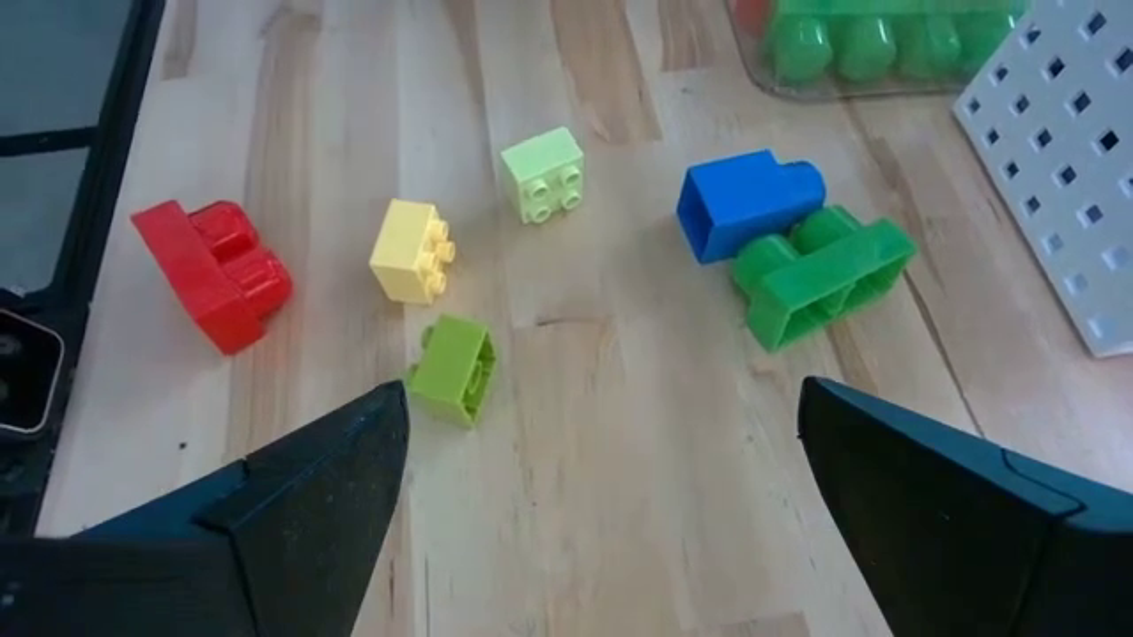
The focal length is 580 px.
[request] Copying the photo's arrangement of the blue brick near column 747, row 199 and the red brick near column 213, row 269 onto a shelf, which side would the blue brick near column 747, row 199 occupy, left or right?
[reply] Right.
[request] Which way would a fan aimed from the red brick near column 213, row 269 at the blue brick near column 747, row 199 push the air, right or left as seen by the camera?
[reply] Right.
